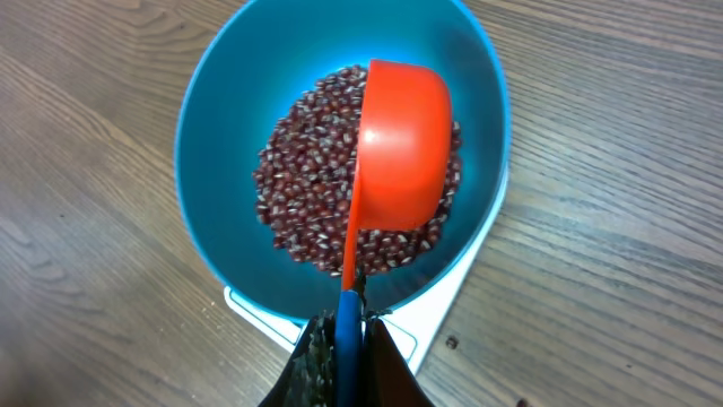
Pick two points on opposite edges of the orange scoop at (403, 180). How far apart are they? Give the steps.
Real span ~ 2.9 cm
Edge pixels: (355, 174), (442, 185)
Span in pixels = sqrt((442 - 355)**2 + (185 - 174)**2) = 88 px
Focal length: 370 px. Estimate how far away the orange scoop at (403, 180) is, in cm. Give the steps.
Distance = focal length * real span / span in pixels = 370 * 2.9 / 88 = 12.2 cm
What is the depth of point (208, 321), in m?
0.306
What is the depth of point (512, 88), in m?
0.237
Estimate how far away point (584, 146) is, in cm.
22.0
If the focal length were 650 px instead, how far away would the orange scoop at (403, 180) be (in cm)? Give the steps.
Distance = focal length * real span / span in pixels = 650 * 2.9 / 88 = 21.4 cm
